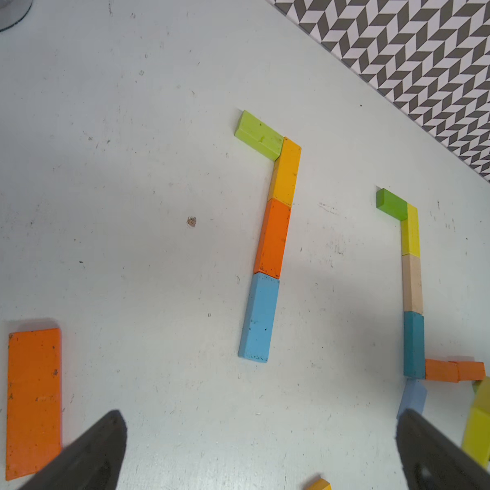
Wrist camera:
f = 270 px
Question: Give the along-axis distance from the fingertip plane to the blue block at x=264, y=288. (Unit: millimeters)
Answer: Estimated 196 millimetres.

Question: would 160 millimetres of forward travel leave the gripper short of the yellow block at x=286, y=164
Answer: yes

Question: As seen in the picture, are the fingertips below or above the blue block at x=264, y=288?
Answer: The fingertips appear below the blue block at x=264, y=288 in the picture.

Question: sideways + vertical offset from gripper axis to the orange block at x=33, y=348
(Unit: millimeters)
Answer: It's 156 millimetres left and 56 millimetres down.

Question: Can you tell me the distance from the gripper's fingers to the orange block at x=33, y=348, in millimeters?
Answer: Around 188 millimetres, I'd say.

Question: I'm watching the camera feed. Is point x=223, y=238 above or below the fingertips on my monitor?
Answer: In the photo, point x=223, y=238 is above the fingertips.

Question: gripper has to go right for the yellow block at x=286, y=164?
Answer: yes

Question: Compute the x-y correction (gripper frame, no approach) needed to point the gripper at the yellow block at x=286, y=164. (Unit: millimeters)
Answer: It's 54 millimetres right and 30 millimetres up in the gripper's frame.

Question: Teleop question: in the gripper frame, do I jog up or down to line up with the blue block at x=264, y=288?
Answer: For pointing at the blue block at x=264, y=288, the required vertical shift in the gripper frame is down.

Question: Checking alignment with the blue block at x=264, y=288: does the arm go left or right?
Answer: Should be right.

